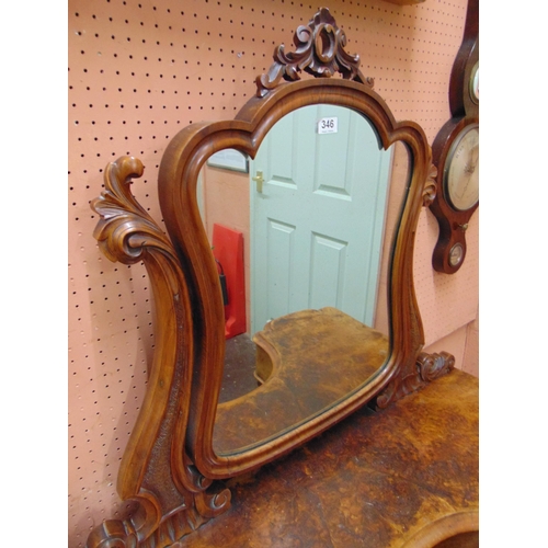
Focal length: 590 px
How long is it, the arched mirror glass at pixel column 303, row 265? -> 62.3 centimetres
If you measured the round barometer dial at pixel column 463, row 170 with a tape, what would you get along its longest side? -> 18.0 centimetres
